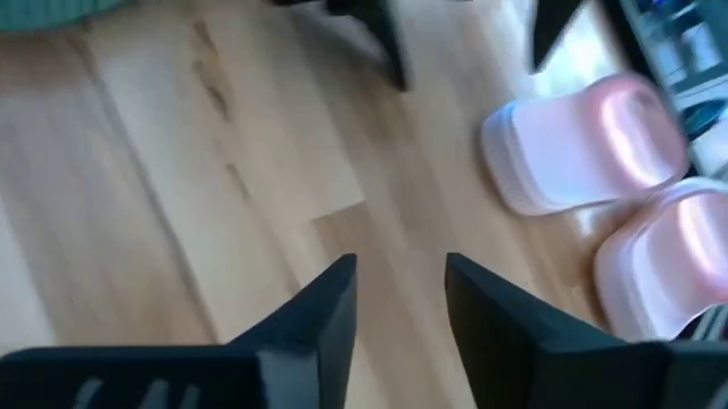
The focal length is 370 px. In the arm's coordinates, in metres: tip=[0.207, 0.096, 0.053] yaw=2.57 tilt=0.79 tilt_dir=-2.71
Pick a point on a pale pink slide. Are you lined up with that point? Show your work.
Pale pink slide: pixel (661, 265)
Where the gripper would land if it went straight down: (318, 284)
Offset right in the picture: about 0.294 m
Offset up in the picture: about 0.027 m
Picture right, in the arm's axes = (cos(yaw), sin(yaw)) = (cos(2.57), sin(2.57)) = (-0.841, 0.541)
Picture up, in the arm's axes = (-sin(yaw), cos(yaw)) = (-0.541, -0.841)
Move = offset right * picture right + offset up * picture up = 0.294 * (-0.841, 0.541) + 0.027 * (-0.541, -0.841) = (-0.262, 0.136) m
Goal = tip + move = (0.207, 0.096) + (-0.262, 0.136) = (-0.055, 0.232) m
Distance to move = sqrt((-0.262)^2 + 0.136^2) = 0.295 m
Lined up (within 0.02 m)? 0.295 >= 0.02, so no
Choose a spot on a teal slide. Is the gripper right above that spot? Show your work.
Teal slide: pixel (34, 21)
Where the gripper would land if it went straight down: (318, 284)
Offset right in the picture: about -0.119 m
Offset up in the picture: about 0.091 m
Picture right, in the arm's axes = (cos(yaw), sin(yaw)) = (cos(2.57), sin(2.57)) = (-0.841, 0.541)
Picture up, in the arm's axes = (-sin(yaw), cos(yaw)) = (-0.541, -0.841)
Move = offset right * picture right + offset up * picture up = -0.119 * (-0.841, 0.541) + 0.091 * (-0.541, -0.841) = (0.051, -0.141) m
Goal = tip + move = (0.207, 0.096) + (0.051, -0.141) = (0.258, -0.045) m
Distance to move = sqrt(0.051^2 + (-0.141)^2) = 0.150 m
Lined up (within 0.02 m)? 0.150 >= 0.02, so no
